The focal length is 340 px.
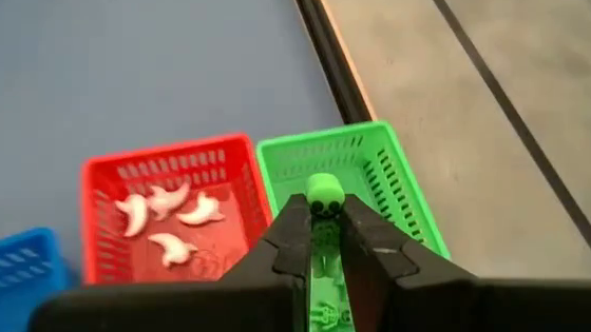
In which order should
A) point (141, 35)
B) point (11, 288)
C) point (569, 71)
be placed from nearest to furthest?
point (11, 288) < point (141, 35) < point (569, 71)

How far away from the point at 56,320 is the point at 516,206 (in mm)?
1444

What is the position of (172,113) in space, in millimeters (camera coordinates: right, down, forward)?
(-111, -48, 306)

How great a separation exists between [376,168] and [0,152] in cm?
30.4

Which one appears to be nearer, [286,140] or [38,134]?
[286,140]

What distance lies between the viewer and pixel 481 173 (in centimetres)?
125.8

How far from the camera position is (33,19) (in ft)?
1.066

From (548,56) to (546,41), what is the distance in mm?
99

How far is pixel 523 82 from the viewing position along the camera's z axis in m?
1.493

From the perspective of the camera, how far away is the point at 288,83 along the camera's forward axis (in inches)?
13.47

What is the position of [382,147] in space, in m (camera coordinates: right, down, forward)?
(0.071, -0.016, 0.279)

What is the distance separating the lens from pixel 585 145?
1384 millimetres

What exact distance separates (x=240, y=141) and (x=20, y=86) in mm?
214

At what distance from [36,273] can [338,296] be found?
20.9 cm

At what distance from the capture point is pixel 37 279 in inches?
9.05

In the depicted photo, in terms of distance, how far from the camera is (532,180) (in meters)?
1.275

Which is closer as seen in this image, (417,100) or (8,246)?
(8,246)

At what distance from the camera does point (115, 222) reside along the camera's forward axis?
0.241 meters

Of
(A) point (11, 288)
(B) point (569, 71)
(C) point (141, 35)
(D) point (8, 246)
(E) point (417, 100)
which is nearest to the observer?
(D) point (8, 246)

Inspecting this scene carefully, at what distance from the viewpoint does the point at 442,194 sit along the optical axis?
3.910 ft

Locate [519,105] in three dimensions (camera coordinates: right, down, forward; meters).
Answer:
(0.932, -0.251, 1.426)

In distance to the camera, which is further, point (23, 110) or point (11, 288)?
point (23, 110)

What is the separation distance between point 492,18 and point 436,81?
1.878 ft
